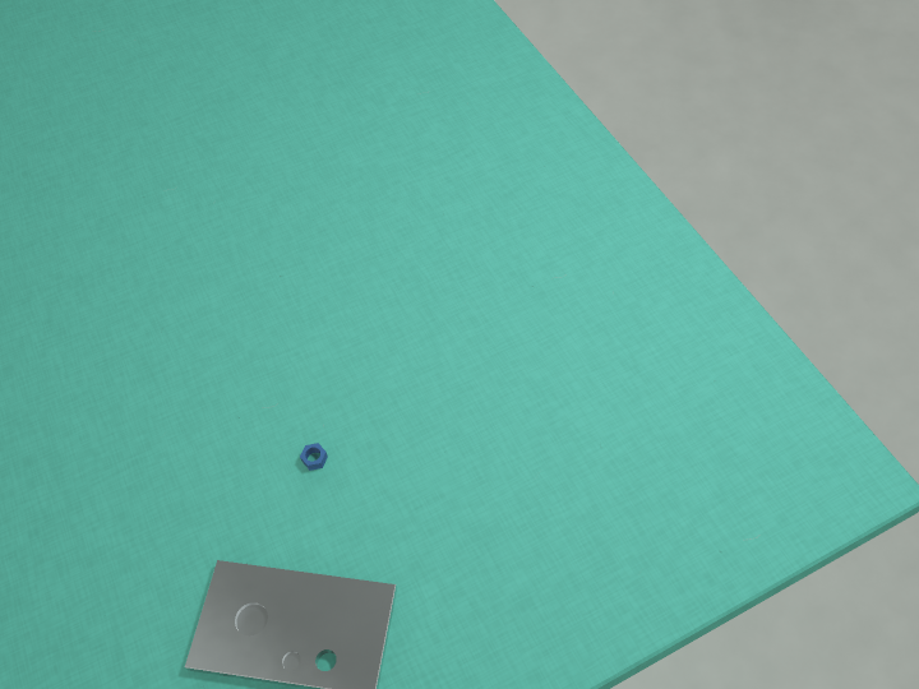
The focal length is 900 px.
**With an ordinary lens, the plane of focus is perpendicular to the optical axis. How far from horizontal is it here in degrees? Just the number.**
33

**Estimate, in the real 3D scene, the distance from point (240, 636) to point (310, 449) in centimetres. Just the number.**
13.3

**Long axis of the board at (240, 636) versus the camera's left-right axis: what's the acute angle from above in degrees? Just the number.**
9

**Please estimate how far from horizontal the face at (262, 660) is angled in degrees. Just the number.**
0

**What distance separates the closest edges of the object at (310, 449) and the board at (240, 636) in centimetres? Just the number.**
7.3

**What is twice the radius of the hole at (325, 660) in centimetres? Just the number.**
1.3

